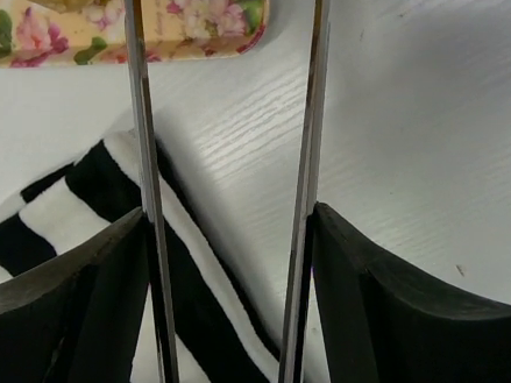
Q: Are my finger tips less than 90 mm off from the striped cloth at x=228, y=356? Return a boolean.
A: false
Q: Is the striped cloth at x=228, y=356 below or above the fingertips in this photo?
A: below
